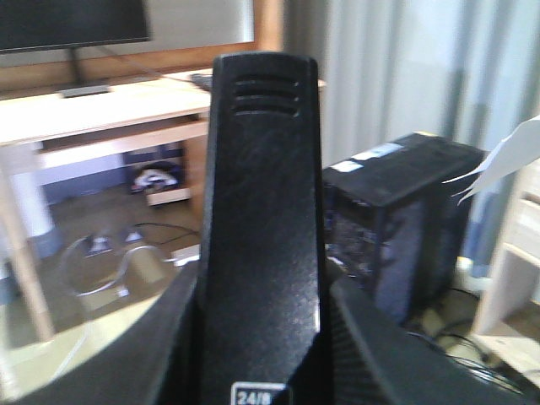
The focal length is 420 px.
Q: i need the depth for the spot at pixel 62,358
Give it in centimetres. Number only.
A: 124.7
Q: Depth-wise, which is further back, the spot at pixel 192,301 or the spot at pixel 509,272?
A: spot at pixel 509,272
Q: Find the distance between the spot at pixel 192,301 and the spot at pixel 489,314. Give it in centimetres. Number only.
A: 127.2
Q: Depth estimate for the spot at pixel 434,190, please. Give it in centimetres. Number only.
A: 109.2
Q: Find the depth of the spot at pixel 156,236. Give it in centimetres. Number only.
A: 173.0
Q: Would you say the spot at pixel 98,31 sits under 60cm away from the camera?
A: No.
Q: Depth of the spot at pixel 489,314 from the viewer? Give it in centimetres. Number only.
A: 114.3
